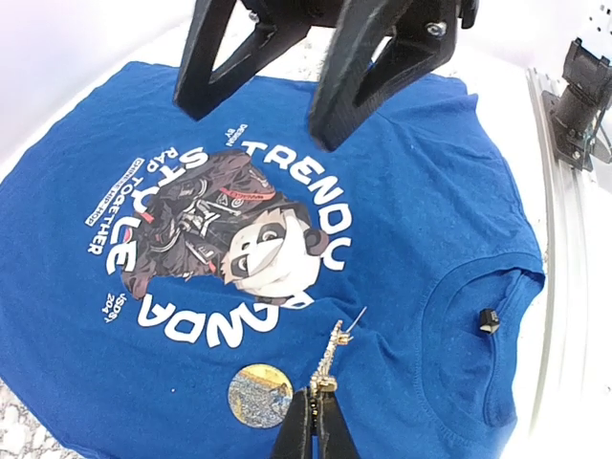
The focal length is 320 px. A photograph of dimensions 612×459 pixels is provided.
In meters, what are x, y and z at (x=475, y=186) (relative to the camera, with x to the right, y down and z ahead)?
(0.164, -0.049, 0.294)

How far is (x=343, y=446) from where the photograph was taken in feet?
0.20

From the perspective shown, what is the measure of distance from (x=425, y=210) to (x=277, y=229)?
131 mm

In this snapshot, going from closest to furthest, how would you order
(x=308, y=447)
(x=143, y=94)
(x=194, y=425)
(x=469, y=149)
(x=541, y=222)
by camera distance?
(x=308, y=447) < (x=194, y=425) < (x=541, y=222) < (x=469, y=149) < (x=143, y=94)

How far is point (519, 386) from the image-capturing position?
19.5 cm

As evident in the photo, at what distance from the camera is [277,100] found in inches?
14.44

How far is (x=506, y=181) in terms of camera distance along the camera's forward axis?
296 mm

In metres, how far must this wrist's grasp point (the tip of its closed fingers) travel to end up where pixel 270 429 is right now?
0.12

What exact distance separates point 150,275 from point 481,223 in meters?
0.29

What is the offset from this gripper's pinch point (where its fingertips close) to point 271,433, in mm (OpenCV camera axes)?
(-27, 74, 87)

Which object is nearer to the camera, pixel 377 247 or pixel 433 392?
pixel 433 392

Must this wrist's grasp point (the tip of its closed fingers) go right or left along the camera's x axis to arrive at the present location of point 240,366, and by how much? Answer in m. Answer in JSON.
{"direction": "left", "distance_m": 0.049}

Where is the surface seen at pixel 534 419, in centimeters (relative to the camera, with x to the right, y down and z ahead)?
(17.1, 14.1, 18.0)

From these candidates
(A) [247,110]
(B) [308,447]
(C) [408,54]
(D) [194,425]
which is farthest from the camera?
(A) [247,110]

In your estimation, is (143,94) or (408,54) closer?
(408,54)

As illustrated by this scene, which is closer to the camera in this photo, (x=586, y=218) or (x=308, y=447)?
(x=308, y=447)

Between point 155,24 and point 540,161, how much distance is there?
726 millimetres

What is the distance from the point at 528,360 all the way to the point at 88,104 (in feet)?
2.06

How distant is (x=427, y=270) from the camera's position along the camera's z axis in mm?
243

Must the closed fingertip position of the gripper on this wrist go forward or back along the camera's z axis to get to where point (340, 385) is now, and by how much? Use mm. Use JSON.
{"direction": "forward", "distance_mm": 102}

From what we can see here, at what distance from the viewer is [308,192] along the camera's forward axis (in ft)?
0.95

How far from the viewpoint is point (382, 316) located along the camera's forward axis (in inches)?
8.84

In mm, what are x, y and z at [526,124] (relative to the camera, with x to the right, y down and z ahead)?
(304, -158, 370)

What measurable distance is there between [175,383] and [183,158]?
222 millimetres

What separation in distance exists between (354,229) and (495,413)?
0.18 meters

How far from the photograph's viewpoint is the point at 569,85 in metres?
0.33

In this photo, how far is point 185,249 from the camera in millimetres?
255
